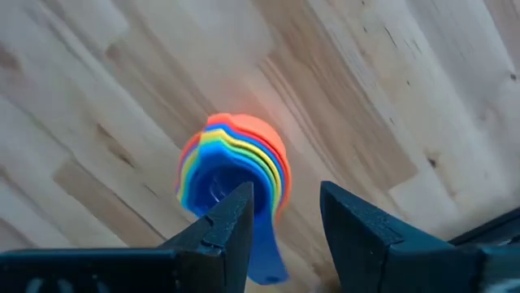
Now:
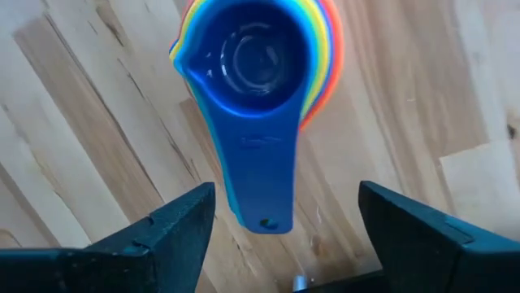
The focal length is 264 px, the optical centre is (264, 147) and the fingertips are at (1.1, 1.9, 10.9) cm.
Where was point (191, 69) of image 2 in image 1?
[194, 206]
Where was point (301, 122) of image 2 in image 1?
[274, 216]
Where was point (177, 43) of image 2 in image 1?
[179, 189]
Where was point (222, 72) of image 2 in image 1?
[214, 202]
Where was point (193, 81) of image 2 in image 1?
[197, 214]
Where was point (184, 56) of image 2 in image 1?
[187, 201]
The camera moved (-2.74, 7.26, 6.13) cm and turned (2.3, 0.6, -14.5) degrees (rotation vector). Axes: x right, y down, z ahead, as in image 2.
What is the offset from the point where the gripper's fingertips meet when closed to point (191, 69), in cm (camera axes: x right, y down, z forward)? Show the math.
In image 1: (194, 206)
Lens distortion: small
With the camera's turn undone = (194, 206) rotated by (-2.3, -0.6, 14.5) degrees = (176, 197)
Parallax in y = 197 - 69 = 128 px
Pixels from centre = 197 - 147 = 50 px
Depth = (focal length · move down - pixels from centre · move ahead) / parallax = (264 · 7.26 - 50 · 6.13) / 128 = (1916.64 - 306.5) / 128 = 1610.14 / 128 = 12.6 cm
Right of the camera = (x - centre x) · depth / focal length = (191 - 264) · 12.6 / 264 = -3.5 cm
Down from the camera = (y - centre y) · depth / focal length = (69 - 147) · 12.6 / 264 = -3.7 cm
From the fingertips = (right, down, depth) - fingertips = (-3.5, -3.7, 12.6) - (1.1, 1.9, 10.9) = (-4.6, -5.6, 1.7) cm
Between the fingers? no
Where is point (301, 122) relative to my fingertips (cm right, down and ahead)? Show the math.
In image 1: (274, 216)
Lens distortion: small
With the camera's turn undone = (274, 216) rotated by (-2.3, -0.6, 14.5) degrees = (252, 227)
Parallax in y = 227 - 122 = 105 px
Pixels from centre = 227 - 147 = 80 px
Depth = (focal length · move down - pixels from centre · move ahead) / parallax = (264 · 7.26 - 80 · 6.13) / 105 = (1916.64 - 490.4) / 105 = 1426.24 / 105 = 13.6 cm
Right of the camera = (x - centre x) · depth / focal length = (301 - 264) · 13.6 / 264 = 1.9 cm
Down from the camera = (y - centre y) · depth / focal length = (122 - 147) · 13.6 / 264 = -1.3 cm
From the fingertips = (right, down, depth) - fingertips = (1.9, -1.3, 13.6) - (1.1, 1.9, 10.9) = (0.8, -3.2, 2.7) cm
Between the fingers? no
